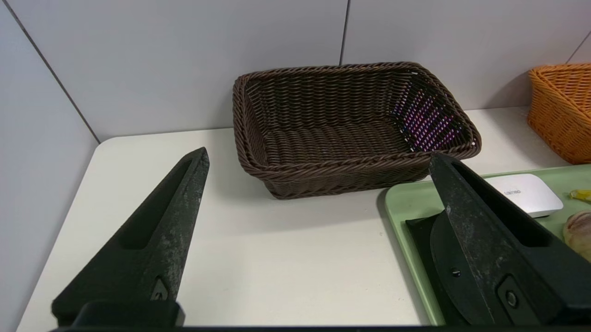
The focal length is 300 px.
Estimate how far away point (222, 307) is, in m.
0.321
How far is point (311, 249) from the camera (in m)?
0.368
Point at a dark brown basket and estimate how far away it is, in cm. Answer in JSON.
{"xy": [341, 126], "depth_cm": 50.6}
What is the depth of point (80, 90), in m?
0.423
